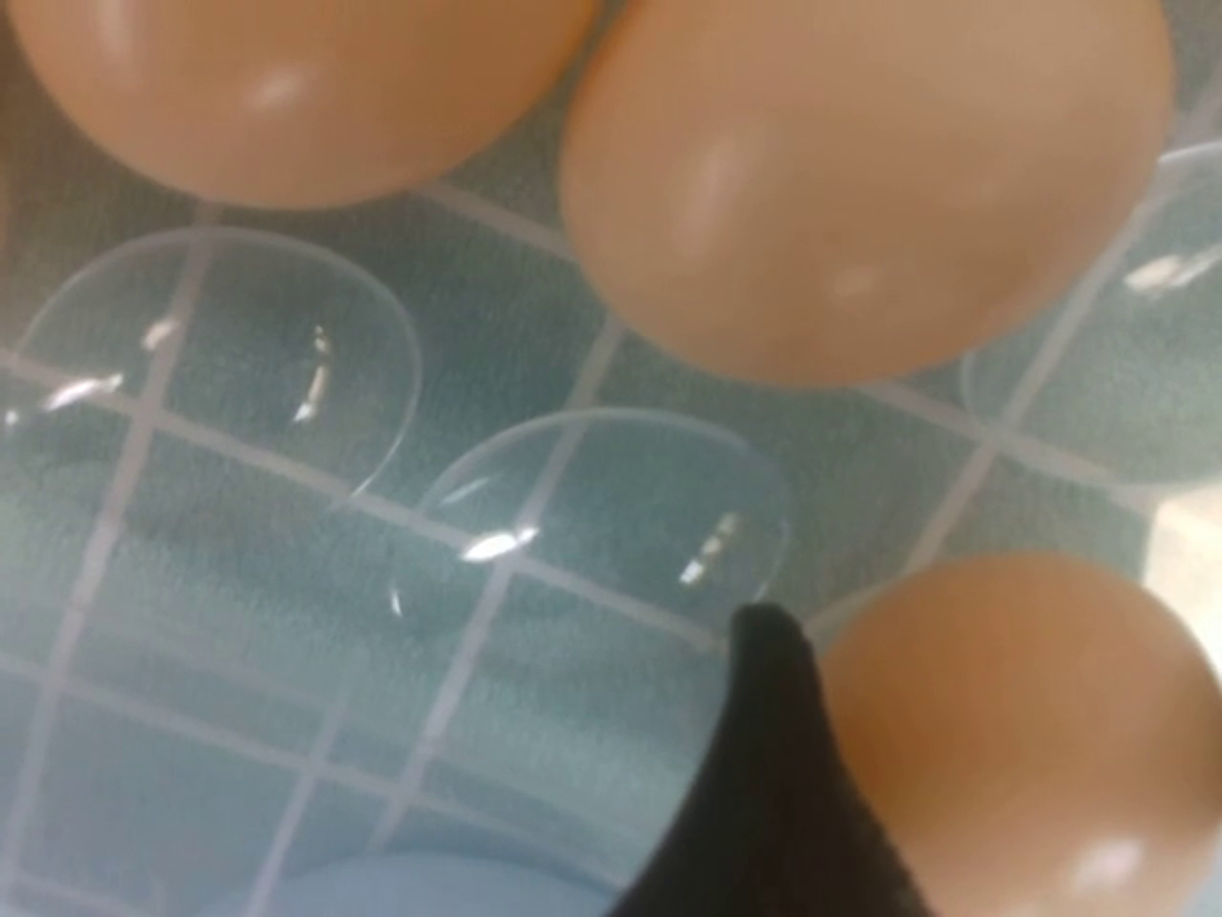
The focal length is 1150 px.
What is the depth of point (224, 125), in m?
0.089
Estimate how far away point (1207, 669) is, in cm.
11.5
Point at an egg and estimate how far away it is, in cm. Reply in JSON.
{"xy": [821, 191], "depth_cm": 9.1}
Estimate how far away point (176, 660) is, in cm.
15.6
